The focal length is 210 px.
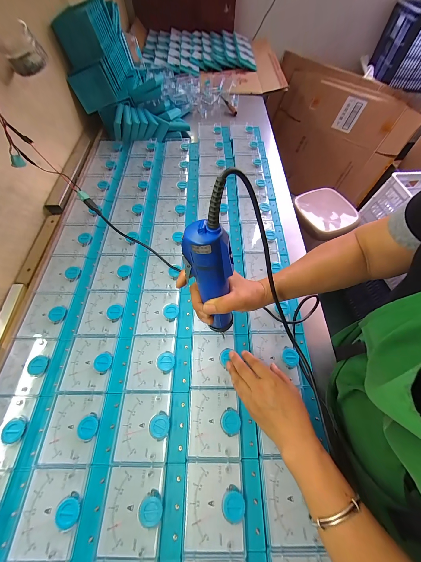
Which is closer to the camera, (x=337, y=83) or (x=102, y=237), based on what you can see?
(x=102, y=237)

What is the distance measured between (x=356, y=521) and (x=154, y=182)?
754 mm

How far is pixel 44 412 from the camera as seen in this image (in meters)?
0.357

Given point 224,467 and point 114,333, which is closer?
point 224,467

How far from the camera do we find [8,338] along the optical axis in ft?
1.326

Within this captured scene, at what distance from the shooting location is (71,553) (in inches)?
11.06

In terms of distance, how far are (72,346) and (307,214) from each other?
3.668ft

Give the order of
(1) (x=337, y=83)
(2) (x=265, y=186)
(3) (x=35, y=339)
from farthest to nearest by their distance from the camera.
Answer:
(1) (x=337, y=83) → (2) (x=265, y=186) → (3) (x=35, y=339)

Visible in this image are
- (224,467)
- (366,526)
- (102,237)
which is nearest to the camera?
(366,526)

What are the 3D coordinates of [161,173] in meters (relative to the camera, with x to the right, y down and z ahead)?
(-0.149, -0.328, 0.649)

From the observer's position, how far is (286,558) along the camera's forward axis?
0.281m

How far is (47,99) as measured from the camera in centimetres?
58.9

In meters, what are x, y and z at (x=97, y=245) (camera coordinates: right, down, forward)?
(-0.278, -0.087, 0.524)

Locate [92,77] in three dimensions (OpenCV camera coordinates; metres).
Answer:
(-0.366, -0.633, 0.661)

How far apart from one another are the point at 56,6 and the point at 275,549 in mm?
1400

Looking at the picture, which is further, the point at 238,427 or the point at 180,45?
the point at 180,45

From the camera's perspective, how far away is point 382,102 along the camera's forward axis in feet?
4.431

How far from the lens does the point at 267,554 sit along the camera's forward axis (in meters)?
0.284

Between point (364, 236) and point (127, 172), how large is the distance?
0.642 metres

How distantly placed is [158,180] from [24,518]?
0.736 metres

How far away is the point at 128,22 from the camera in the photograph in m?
1.144

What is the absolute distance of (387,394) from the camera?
6.66 inches

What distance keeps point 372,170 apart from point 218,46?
1.226 metres
